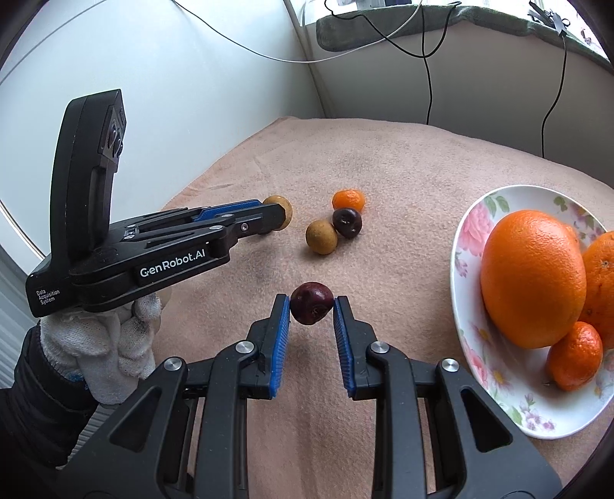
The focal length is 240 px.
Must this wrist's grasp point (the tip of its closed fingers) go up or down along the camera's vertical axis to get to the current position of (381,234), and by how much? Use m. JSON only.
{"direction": "up", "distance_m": 0.043}

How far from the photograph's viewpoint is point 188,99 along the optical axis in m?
0.284

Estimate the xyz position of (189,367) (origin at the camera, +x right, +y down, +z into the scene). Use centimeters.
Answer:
(-4.2, 4.4, 6.7)

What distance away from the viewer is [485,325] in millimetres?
92

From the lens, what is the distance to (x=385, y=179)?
8.65 inches

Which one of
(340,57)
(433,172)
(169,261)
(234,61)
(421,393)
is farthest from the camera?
(340,57)

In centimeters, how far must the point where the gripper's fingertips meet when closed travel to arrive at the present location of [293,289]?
4.3

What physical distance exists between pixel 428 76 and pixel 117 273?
0.478 metres

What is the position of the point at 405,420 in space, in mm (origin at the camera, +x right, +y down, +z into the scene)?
(25, 45, 44)

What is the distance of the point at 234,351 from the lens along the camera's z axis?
74mm

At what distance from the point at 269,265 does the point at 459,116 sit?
410 mm

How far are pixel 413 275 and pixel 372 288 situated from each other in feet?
0.099

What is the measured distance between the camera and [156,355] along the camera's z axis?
16.1 cm

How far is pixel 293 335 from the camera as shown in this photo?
14.6cm

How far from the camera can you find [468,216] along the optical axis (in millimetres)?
127

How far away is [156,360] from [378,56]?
554 millimetres

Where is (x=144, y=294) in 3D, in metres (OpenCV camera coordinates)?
(-0.071, 0.023, 0.083)

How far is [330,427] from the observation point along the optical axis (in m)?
0.100

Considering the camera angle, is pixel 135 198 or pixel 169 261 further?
pixel 135 198

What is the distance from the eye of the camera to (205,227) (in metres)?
0.113

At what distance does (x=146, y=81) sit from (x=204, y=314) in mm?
327

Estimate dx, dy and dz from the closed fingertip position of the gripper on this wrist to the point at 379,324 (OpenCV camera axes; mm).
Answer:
(42, 14, 5)

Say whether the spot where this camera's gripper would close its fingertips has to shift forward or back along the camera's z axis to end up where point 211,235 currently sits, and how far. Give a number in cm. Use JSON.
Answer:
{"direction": "back", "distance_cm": 2.5}

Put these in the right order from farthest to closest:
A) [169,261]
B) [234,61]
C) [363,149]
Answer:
1. [234,61]
2. [363,149]
3. [169,261]

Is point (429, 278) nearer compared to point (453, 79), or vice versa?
point (429, 278)

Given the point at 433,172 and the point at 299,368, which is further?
the point at 433,172

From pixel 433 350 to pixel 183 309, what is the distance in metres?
0.201
